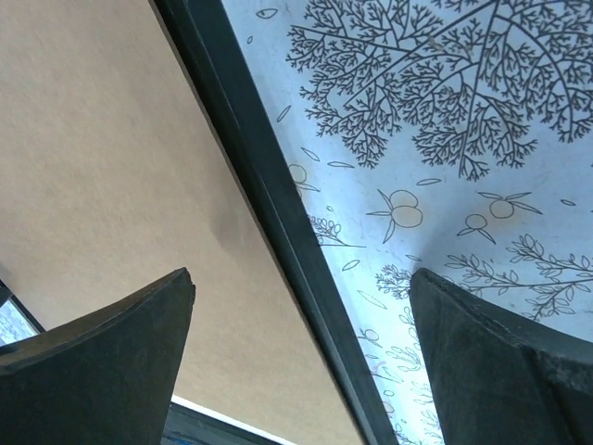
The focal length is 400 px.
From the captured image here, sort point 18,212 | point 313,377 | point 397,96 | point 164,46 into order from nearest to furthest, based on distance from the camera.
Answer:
point 397,96
point 164,46
point 313,377
point 18,212

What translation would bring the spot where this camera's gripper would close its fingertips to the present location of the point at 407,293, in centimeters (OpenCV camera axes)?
(4.2, 0.8, 0.8)

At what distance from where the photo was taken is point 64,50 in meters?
0.179

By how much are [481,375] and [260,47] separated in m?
0.114

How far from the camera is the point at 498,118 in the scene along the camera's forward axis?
10.6cm

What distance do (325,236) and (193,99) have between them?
0.075 m

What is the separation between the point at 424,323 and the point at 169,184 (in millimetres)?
132

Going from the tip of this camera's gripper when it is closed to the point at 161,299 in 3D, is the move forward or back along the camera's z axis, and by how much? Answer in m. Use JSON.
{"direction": "back", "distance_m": 0.033}

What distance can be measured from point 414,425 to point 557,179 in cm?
15.1

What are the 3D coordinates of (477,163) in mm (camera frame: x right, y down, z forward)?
(53, -17, 116)

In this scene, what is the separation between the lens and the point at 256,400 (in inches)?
11.12

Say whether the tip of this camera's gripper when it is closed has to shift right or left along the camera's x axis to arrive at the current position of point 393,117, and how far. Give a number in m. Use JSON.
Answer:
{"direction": "right", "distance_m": 0.028}

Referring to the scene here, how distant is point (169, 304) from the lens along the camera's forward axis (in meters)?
0.122

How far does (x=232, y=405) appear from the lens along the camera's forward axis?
31.1 cm

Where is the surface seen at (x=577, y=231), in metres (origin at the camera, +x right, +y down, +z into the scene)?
(0.080, 0.003, 0.111)

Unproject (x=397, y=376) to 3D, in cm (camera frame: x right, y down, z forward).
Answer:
(4.8, 7.4, 18.9)

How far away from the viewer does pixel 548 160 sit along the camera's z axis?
106mm

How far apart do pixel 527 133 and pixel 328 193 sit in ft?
0.224

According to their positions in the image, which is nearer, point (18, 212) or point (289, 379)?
point (289, 379)

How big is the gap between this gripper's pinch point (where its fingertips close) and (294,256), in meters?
0.030

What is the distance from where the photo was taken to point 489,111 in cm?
10.6

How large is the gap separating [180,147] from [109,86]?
0.137 ft

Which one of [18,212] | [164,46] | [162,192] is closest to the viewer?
[164,46]

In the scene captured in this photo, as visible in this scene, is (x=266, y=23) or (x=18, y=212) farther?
(x=18, y=212)

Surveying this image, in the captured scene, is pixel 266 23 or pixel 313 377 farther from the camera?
pixel 313 377

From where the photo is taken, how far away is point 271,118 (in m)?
0.144

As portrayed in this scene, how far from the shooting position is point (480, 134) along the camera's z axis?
4.37 inches
